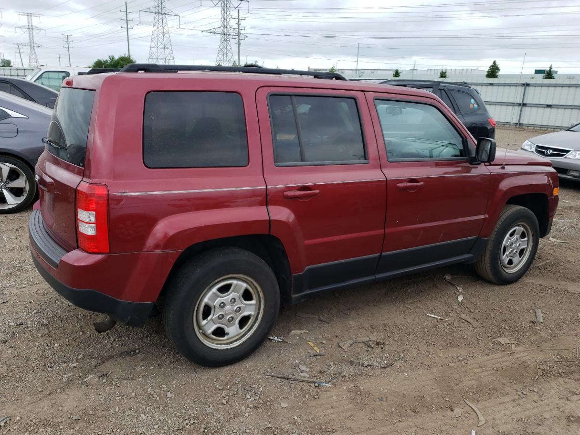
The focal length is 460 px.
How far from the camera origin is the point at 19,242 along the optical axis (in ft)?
16.9

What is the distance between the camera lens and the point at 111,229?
2514 millimetres

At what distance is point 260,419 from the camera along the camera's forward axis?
2.67m

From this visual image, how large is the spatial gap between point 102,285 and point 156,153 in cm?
81

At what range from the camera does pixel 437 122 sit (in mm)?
3924

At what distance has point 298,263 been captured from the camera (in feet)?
10.5

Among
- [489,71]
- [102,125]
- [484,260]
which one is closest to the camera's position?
[102,125]

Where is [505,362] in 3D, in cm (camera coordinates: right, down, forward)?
(154, 103, 333)

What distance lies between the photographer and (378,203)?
3431 mm

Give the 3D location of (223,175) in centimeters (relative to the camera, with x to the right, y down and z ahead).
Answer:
(-40, -25, 282)

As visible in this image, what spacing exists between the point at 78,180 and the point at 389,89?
239 centimetres

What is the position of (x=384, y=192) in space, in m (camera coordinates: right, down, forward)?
(0.69, -0.18, 3.43)

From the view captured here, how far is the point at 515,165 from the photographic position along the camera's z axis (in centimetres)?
430

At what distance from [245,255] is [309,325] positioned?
1070 millimetres

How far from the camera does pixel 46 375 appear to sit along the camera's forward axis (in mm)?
2971

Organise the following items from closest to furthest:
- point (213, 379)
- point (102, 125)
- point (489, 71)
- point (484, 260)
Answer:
point (102, 125), point (213, 379), point (484, 260), point (489, 71)

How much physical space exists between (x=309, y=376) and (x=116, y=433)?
1216 mm

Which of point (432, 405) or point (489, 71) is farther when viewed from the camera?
point (489, 71)

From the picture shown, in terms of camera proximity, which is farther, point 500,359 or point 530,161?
point 530,161

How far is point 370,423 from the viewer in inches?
105

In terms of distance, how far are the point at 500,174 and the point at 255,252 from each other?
2.41 meters

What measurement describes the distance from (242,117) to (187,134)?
0.38m

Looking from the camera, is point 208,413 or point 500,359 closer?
point 208,413
